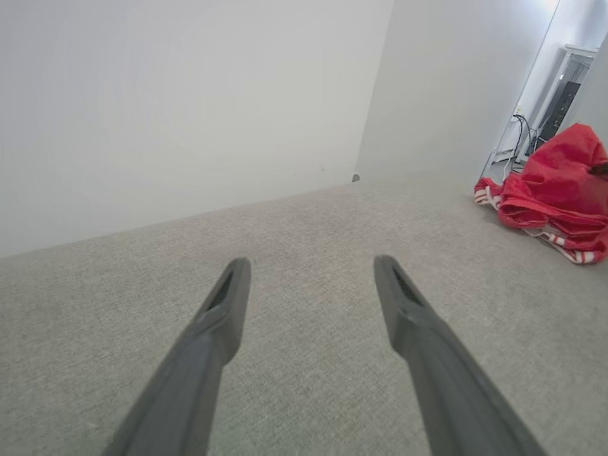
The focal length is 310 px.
The surface at x=516, y=208 — depth? In centimeters, please.
approximately 37.1cm

What's the depth to the white wall at pixel x=132, y=95? In centimeters, please.
approximately 36.6cm

Estimate how far from the lens the garment at pixel x=562, y=190 is. In centimeters, please.
approximately 36.1cm

